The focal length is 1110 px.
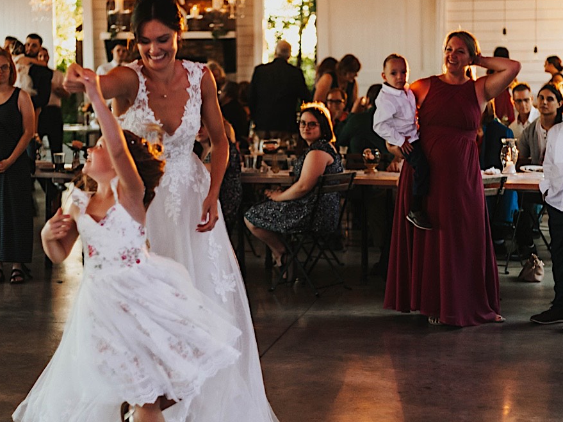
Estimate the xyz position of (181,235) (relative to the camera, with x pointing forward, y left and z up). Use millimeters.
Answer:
(3965, 357, -87)

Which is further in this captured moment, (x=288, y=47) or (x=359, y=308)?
(x=288, y=47)

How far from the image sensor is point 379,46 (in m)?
16.7

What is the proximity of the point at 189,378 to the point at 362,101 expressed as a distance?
689cm

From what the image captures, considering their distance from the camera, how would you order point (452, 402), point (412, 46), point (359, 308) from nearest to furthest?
point (452, 402) < point (359, 308) < point (412, 46)

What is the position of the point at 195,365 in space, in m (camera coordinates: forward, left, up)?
(3.53, 0.27, -0.49)

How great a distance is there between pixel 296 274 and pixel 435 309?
1.66 meters

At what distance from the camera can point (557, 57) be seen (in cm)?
1423

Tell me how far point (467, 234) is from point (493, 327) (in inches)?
21.3

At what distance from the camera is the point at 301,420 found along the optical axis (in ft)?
14.5

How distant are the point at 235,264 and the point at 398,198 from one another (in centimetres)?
249

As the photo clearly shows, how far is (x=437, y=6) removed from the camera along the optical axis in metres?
16.5

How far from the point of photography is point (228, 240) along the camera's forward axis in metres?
4.11

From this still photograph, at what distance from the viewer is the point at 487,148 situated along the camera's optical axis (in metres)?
8.46

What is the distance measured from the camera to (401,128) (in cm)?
607

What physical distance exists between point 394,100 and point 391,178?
4.79ft

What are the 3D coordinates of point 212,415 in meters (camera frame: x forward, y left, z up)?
(3.90, 0.24, -0.72)

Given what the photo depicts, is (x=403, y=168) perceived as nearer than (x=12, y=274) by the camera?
Yes

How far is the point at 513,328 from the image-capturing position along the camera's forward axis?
242 inches

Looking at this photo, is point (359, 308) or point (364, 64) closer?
point (359, 308)

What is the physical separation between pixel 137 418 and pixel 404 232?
303 centimetres

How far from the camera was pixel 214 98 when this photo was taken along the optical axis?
13.4 ft

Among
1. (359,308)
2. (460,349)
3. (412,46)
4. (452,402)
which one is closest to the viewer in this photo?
(452,402)
